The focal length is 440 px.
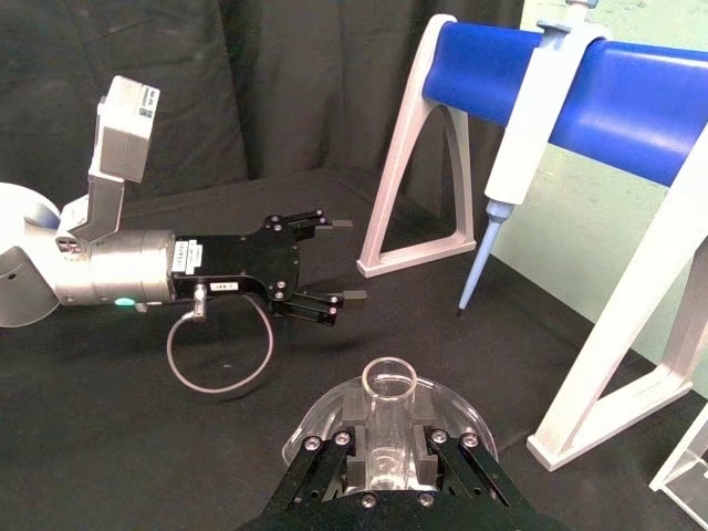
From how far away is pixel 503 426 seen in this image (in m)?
0.35

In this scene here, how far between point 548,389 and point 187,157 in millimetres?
614

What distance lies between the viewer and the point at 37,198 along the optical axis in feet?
1.10

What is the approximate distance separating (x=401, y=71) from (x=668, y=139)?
1.932 feet

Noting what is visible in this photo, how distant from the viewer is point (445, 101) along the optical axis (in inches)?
15.93

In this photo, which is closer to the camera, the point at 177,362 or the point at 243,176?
the point at 177,362

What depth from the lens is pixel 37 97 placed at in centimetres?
58.8

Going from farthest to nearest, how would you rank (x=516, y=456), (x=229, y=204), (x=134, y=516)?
1. (x=229, y=204)
2. (x=516, y=456)
3. (x=134, y=516)

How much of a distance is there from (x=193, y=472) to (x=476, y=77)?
15.24 inches

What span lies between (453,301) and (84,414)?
0.37 m

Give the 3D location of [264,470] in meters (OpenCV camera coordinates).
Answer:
(-0.065, 0.150, 0.318)

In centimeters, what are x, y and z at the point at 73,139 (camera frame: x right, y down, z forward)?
(-40.8, -18.5, 63.0)

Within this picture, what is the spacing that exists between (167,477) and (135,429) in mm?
56

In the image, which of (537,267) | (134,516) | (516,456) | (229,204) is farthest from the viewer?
(537,267)

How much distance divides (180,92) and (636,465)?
0.70 m

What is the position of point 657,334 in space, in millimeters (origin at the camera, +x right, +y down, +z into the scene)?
(488, 109, 692)

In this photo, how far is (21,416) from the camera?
356mm

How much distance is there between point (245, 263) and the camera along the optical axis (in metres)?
0.34

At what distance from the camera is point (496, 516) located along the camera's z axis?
10.2 cm

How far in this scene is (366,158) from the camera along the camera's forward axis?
84.2cm

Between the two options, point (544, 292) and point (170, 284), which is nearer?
point (170, 284)

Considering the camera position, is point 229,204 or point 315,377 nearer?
point 315,377

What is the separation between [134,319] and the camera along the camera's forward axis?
45.7 centimetres
